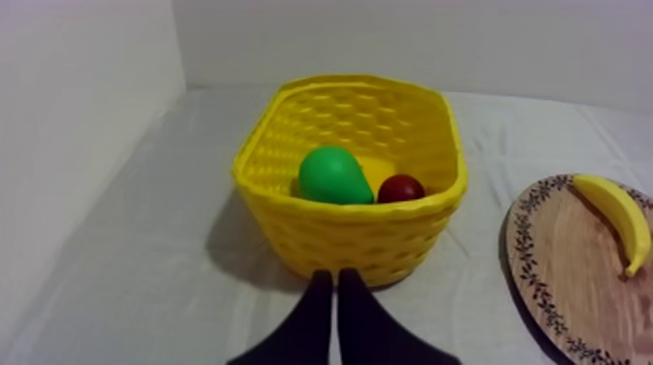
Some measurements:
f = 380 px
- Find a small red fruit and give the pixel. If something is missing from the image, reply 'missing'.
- (400,189)
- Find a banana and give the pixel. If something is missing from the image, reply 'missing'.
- (616,210)
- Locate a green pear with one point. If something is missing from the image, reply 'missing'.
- (333,175)
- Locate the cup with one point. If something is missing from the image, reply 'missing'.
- missing
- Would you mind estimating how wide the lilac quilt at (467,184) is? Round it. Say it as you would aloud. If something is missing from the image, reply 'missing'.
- missing
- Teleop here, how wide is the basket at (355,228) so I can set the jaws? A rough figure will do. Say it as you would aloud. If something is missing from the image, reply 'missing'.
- One hundred seventy-six millimetres.
